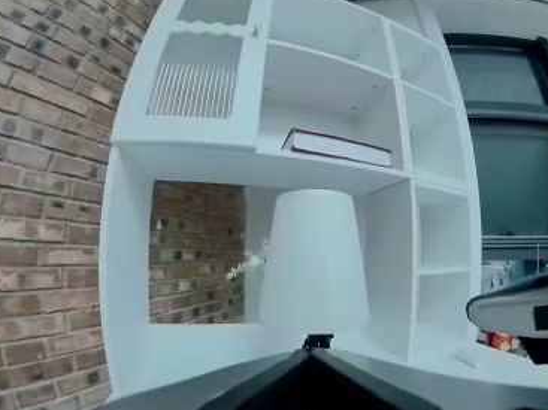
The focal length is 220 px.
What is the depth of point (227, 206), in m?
1.04
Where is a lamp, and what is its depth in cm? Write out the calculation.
Position in the image: (309, 261)
Opposite edges: (312, 190), (312, 333)
Size in the image = 333 − 190 = 143 px
True size ≈ 16.5 cm
Distance from the camera = focal length × true size / size in the image = 220 × 16.5 / 143 = 25.4 cm
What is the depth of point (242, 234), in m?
1.16
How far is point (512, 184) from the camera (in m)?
1.02
